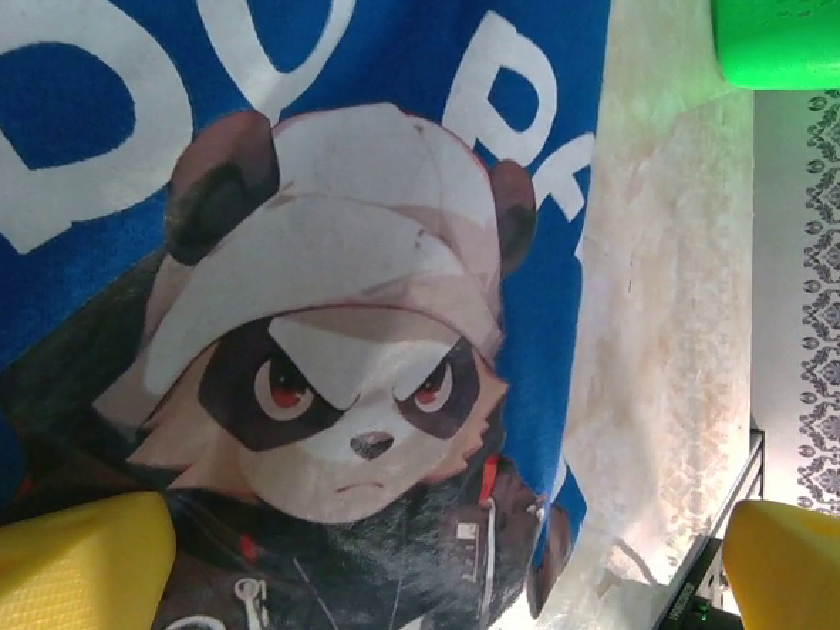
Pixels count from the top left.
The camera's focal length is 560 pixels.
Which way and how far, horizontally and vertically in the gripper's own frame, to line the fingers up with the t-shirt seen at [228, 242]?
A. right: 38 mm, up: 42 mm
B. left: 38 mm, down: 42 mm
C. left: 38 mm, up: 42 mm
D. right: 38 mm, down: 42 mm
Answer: C
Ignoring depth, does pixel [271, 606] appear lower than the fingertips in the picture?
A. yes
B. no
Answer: A
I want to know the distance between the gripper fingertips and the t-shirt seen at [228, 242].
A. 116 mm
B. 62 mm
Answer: B
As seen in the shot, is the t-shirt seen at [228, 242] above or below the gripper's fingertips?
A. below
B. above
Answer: B
